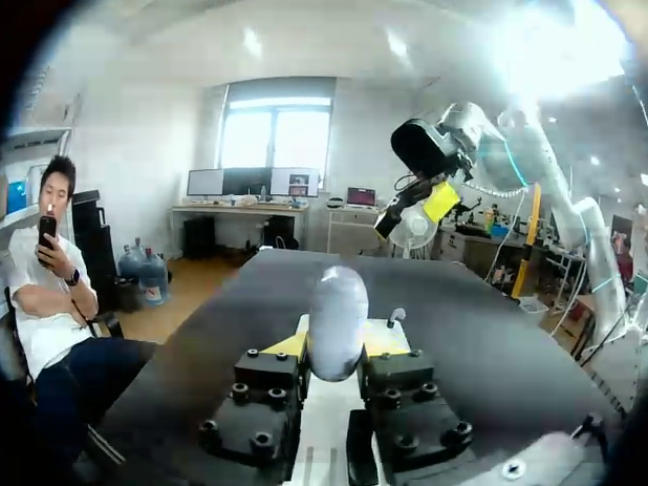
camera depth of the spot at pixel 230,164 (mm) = 2860
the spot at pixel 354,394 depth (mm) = 188
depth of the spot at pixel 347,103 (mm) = 2491
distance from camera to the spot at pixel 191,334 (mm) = 259
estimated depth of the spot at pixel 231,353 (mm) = 240
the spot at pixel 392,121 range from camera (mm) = 2489
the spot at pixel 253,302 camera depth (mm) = 372
